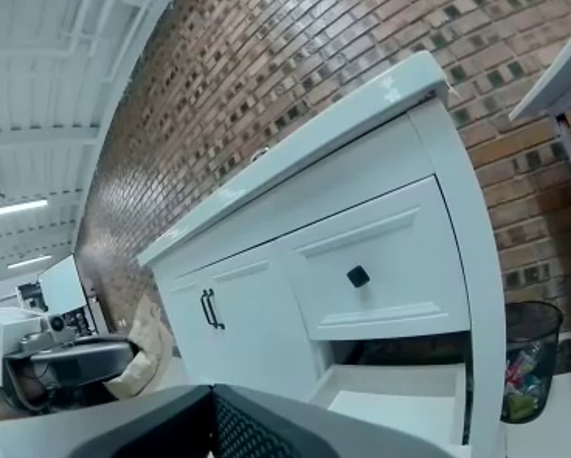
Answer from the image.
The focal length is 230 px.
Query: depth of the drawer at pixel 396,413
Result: 13.6 inches or so.
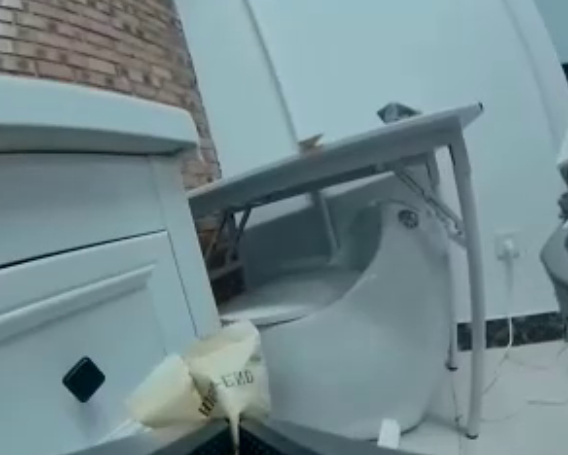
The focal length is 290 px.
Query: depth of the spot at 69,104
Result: 8.4 inches or so.
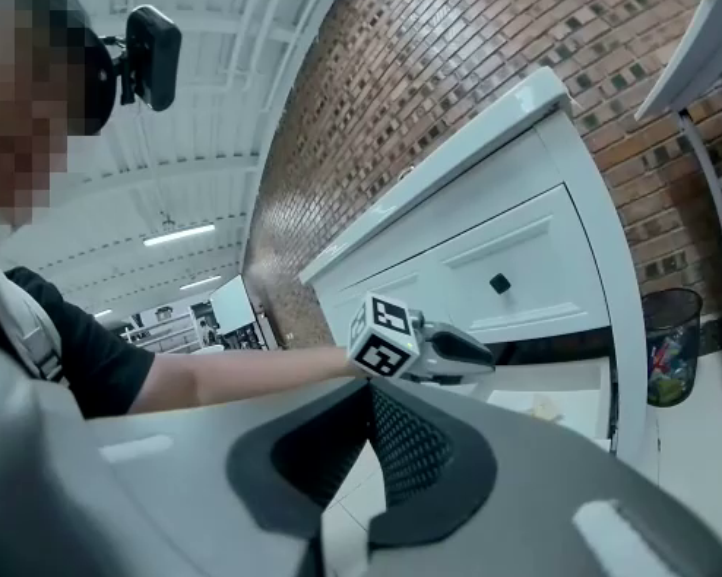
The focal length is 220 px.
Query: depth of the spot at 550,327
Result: 11.5 inches or so.
